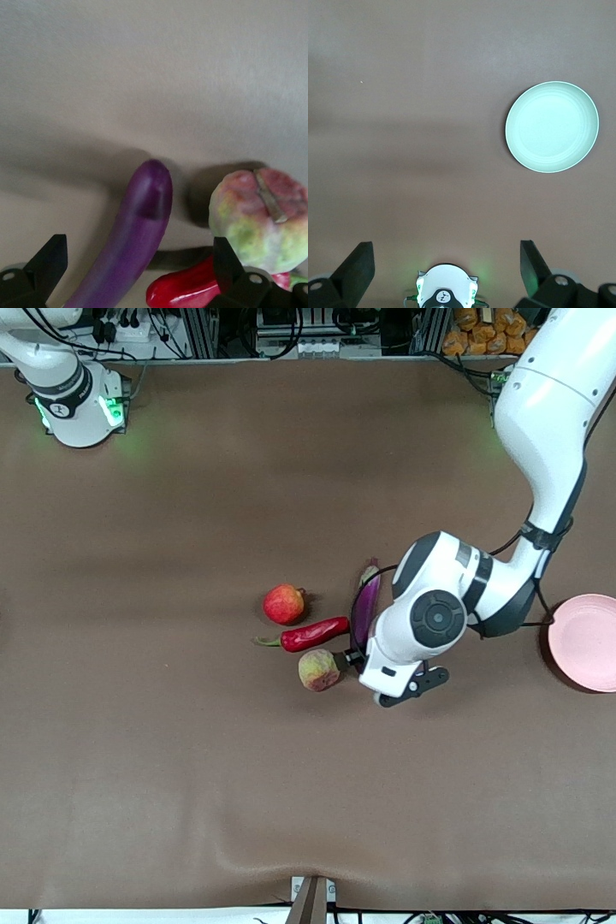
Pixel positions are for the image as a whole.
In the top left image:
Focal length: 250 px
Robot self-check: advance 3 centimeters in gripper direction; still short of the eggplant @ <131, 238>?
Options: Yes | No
No
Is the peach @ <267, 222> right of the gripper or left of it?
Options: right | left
right
